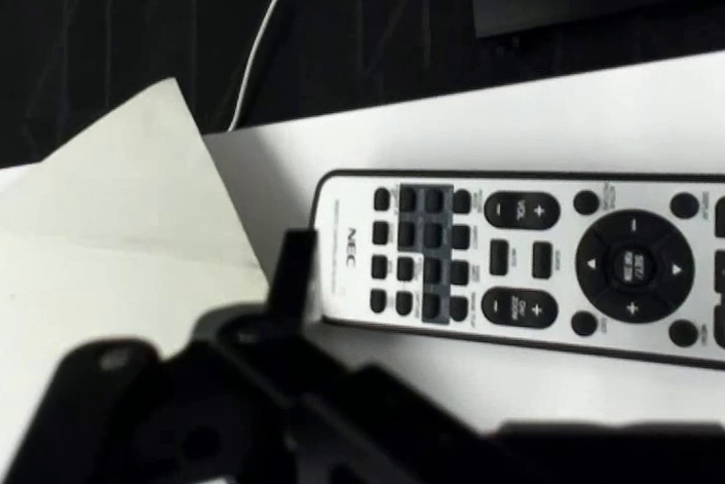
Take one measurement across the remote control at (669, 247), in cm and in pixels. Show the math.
Real size: about 4.6 cm
Edge pixels: (668, 361), (671, 176)
Size in pixels = sqrt((671 - 668)^2 + (361 - 176)^2) = 185 px
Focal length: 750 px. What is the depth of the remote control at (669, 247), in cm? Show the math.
Distance = focal length * real size / size in pixels = 750 * 4.6 / 185 = 18.6 cm
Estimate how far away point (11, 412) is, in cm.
27.3
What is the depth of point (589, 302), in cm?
19.7
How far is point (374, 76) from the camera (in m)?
1.03
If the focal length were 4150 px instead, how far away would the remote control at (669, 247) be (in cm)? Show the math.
Distance = focal length * real size / size in pixels = 4150 * 4.6 / 185 = 103.2 cm
